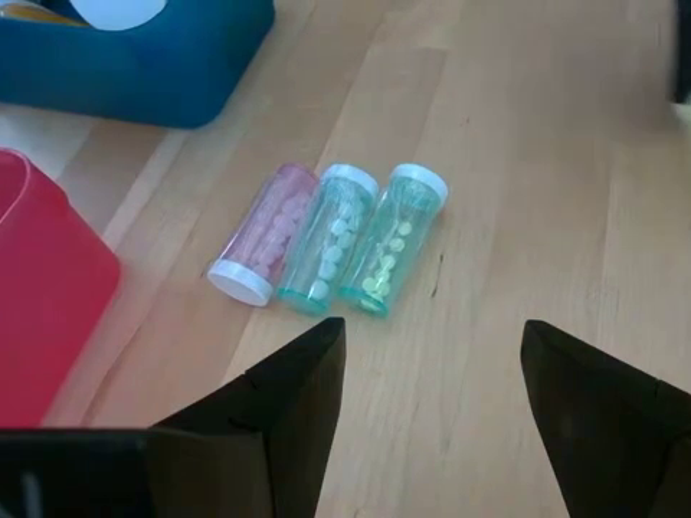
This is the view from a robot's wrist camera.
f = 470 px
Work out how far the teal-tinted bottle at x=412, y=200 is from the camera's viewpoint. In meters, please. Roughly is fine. 0.20 meters
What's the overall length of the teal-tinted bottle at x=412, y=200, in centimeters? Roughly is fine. 6 centimeters
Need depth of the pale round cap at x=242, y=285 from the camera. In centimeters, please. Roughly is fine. 19 centimeters
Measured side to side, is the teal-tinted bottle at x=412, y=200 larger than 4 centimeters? No
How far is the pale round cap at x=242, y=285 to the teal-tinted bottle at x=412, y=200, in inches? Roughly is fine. 3 inches
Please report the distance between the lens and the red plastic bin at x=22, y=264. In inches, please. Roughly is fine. 7 inches
